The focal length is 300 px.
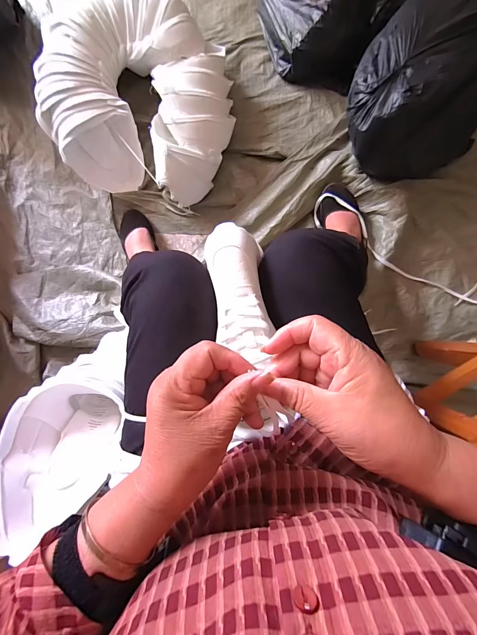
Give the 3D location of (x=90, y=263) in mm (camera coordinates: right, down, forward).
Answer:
(-414, -150, 828)

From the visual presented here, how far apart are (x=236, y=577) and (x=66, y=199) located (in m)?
0.95

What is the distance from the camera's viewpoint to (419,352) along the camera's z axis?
78.7 centimetres

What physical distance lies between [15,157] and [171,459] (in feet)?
3.42

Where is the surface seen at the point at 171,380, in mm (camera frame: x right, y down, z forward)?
(-49, 46, 222)

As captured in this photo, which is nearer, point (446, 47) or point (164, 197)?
point (446, 47)

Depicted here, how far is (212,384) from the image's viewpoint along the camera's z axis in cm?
25.4

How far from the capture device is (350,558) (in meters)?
0.19

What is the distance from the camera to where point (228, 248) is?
33.7cm

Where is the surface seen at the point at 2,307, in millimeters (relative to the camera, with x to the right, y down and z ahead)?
(-647, -27, 808)

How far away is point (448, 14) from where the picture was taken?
592 millimetres

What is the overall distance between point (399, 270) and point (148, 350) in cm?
68.6

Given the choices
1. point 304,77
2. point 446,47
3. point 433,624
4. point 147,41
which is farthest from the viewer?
point 304,77

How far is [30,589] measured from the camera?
0.660 ft

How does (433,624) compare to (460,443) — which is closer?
(433,624)

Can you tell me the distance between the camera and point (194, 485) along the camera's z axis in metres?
0.22

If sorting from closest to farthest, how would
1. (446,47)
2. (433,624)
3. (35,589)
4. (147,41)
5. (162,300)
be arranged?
(433,624) < (35,589) < (162,300) < (446,47) < (147,41)

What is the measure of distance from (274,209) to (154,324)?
1.898 ft

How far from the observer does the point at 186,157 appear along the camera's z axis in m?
0.72

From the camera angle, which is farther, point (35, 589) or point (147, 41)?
point (147, 41)

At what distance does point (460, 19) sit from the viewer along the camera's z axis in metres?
0.59

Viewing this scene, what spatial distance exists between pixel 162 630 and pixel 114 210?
34.03 inches

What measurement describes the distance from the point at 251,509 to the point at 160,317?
0.21m
